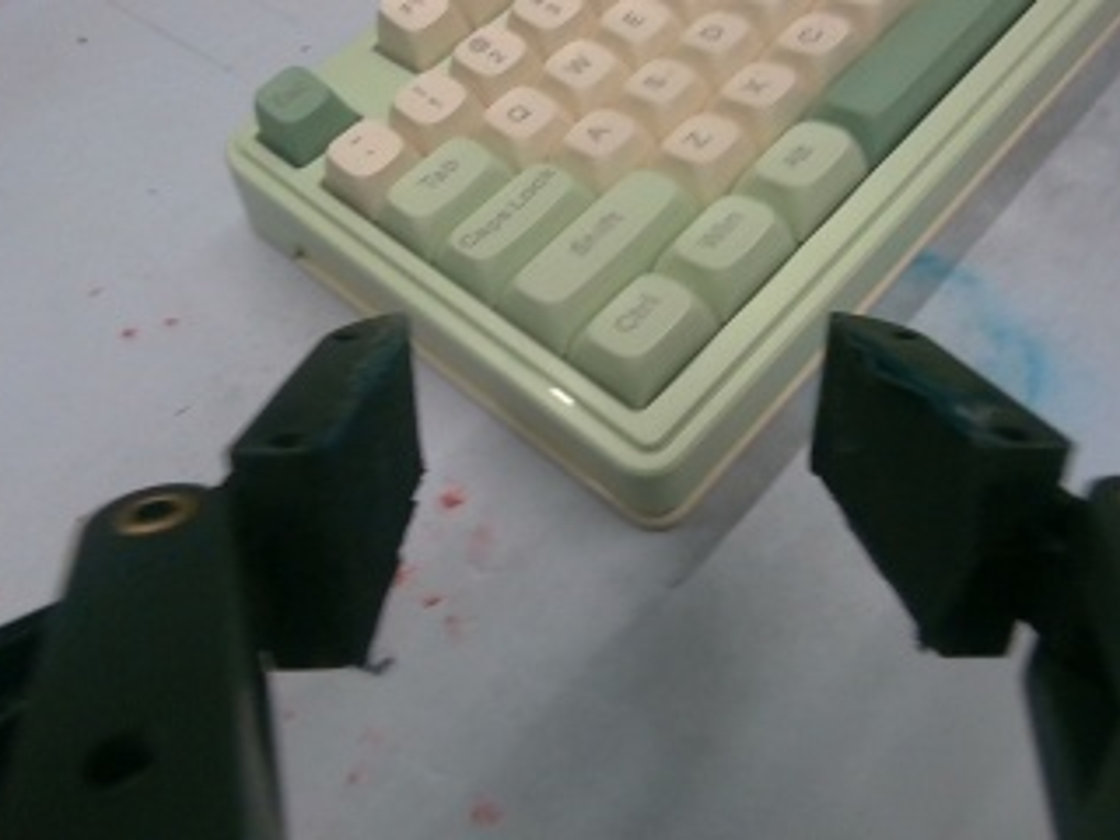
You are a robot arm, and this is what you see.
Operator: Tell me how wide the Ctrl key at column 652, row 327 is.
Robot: It measures about 0.8 inches.
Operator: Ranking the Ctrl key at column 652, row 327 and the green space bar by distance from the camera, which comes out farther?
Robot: The green space bar is deeper.
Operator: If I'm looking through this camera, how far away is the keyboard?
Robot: 5.9 inches from the camera.
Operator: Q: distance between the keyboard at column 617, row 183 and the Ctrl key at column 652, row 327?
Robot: Just about 1.4 inches.
